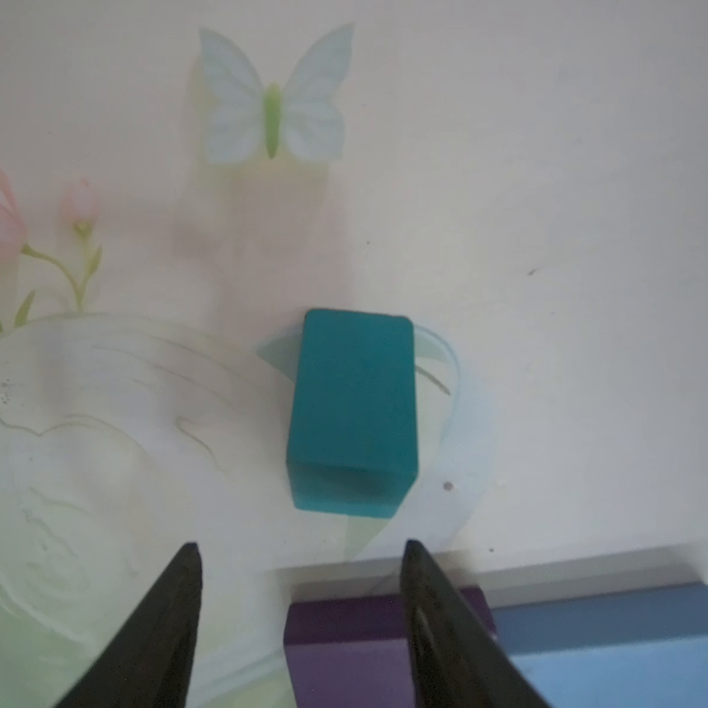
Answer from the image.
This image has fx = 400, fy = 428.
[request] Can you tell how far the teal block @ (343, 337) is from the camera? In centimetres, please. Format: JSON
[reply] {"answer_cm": 10.9}
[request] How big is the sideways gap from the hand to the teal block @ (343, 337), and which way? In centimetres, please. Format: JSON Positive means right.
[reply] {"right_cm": 1.0}
